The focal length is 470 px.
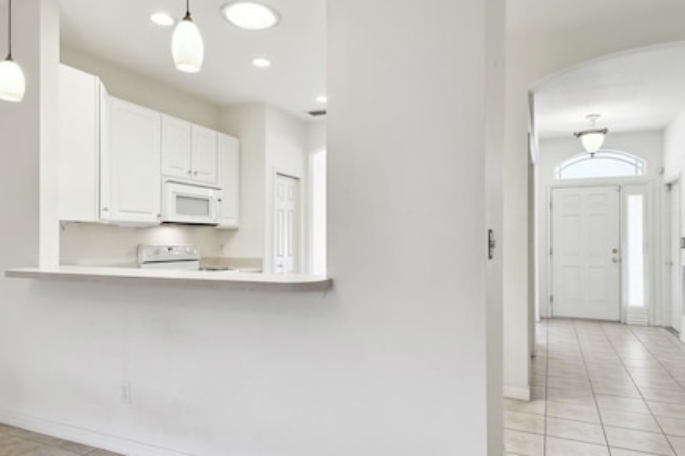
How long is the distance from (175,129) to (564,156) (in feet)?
18.4

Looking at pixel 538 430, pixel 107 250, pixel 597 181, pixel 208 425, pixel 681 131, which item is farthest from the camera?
pixel 597 181

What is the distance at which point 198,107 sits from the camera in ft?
17.6

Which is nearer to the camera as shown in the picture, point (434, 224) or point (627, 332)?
point (434, 224)

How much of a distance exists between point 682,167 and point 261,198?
197 inches

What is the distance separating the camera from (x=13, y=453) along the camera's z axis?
2.65 m

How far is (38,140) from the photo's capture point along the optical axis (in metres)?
3.06

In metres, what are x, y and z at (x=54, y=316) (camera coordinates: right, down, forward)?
(-1.76, 0.55, 2.89)

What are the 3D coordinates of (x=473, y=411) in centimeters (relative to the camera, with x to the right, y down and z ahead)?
(51, 70, 177)

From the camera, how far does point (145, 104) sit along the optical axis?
4643mm

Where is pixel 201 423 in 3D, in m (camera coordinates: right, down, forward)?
(-0.71, 0.99, 2.36)

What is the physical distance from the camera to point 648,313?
6472 mm

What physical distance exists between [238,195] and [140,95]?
1471mm

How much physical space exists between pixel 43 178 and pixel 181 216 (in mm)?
1536

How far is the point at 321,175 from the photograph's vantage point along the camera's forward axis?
6473mm

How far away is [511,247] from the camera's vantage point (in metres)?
3.52

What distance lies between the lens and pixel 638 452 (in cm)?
262

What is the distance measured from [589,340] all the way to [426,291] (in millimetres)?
4690

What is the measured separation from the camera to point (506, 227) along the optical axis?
3.55 meters

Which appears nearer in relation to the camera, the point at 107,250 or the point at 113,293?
the point at 113,293

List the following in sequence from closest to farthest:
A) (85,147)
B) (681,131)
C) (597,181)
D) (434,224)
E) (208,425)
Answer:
(434,224) → (208,425) → (85,147) → (681,131) → (597,181)

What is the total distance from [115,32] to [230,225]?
2315 mm

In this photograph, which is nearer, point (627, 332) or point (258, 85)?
point (258, 85)
